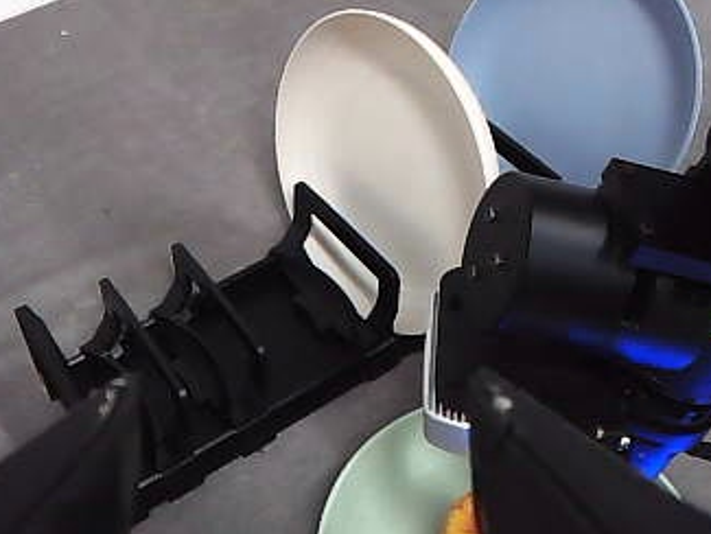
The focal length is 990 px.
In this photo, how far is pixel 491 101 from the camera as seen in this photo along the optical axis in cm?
71.0

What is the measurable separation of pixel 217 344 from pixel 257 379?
5.1 centimetres

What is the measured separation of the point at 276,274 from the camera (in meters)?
0.671

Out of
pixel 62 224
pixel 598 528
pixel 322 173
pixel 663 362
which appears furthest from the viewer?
pixel 62 224

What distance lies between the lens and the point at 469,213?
56.1cm

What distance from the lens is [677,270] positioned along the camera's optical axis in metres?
0.337

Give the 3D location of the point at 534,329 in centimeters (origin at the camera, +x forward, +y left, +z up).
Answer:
(35.2, -6.2, -2.2)

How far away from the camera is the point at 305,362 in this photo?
630mm

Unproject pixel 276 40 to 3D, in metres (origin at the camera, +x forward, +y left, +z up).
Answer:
(0.859, 0.069, 0.199)

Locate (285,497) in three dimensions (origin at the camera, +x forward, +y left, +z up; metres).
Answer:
(0.575, 0.040, -0.132)

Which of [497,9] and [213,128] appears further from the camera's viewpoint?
[213,128]

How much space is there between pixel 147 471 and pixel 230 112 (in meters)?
0.339

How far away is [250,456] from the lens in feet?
1.948

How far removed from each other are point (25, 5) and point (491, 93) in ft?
1.516

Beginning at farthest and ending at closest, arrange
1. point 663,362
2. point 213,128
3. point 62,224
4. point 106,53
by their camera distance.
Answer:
point 106,53 > point 213,128 > point 62,224 > point 663,362

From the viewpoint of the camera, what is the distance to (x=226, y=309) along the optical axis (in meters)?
0.570

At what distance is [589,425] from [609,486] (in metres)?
0.292

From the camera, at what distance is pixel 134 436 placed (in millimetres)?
117

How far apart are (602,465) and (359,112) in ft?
1.753

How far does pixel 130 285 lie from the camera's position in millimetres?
682

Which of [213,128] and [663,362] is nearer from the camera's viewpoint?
[663,362]

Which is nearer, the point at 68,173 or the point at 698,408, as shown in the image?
the point at 698,408

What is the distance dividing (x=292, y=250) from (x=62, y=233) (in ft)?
0.589
